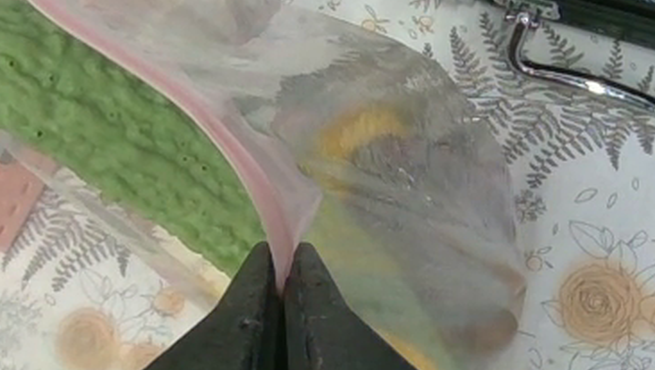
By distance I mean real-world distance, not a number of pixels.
est. distance the point at [598, 240] to the point at [183, 292] - 0.233 metres
the point at [596, 58] observed depth - 0.436 metres
the point at [183, 292] depth - 0.451 metres
the point at [598, 240] depth estimate - 0.419 metres
the point at [573, 276] range from camera - 0.418 metres
